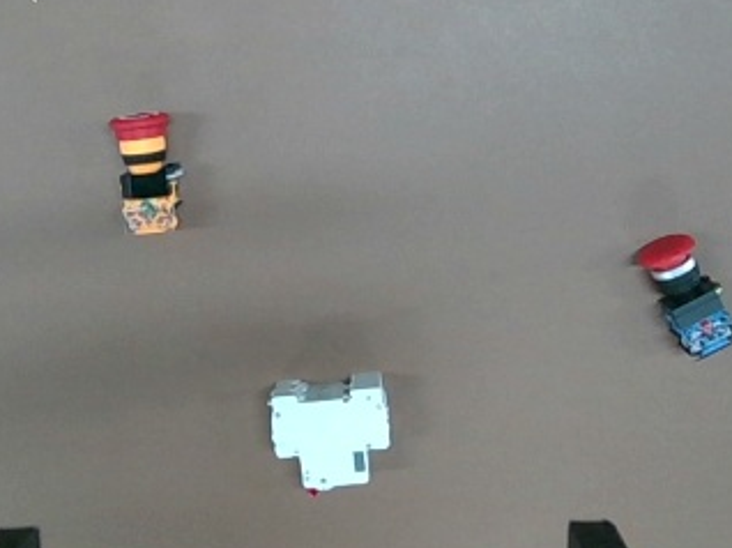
depth of point 408,394
Use cm. Roughly is fine.
63

depth of point 12,51
Use cm. Roughly is fine.
58

depth of point 192,95
Use cm. Roughly is fine.
59

depth of point 187,169
Use cm. Roughly is fine.
60

